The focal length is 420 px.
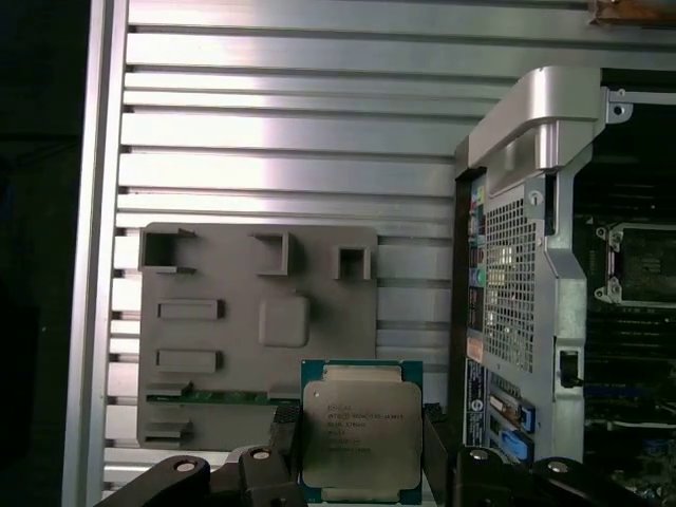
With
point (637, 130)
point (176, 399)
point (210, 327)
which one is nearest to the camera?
point (637, 130)

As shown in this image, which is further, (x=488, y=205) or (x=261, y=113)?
(x=261, y=113)

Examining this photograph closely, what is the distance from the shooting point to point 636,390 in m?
0.374

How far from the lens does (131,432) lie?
0.391 metres

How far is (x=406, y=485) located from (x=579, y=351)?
0.136 meters

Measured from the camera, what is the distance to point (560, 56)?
407 millimetres

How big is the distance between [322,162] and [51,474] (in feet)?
4.477

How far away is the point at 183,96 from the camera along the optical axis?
0.405 metres

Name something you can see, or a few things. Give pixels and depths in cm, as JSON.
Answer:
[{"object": "cpu", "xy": [360, 437], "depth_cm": 14.9}]

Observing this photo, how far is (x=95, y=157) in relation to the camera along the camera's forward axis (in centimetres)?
40.2

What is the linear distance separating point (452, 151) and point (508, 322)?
0.608ft

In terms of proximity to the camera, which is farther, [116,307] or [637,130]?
[116,307]

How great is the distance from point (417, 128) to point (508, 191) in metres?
0.138

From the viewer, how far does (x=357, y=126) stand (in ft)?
1.324

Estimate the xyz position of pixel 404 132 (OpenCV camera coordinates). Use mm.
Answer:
(66, -121, 403)

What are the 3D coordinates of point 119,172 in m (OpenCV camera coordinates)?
(-0.210, -0.083, 0.404)

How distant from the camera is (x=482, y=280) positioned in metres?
0.347

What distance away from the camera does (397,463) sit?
148 mm
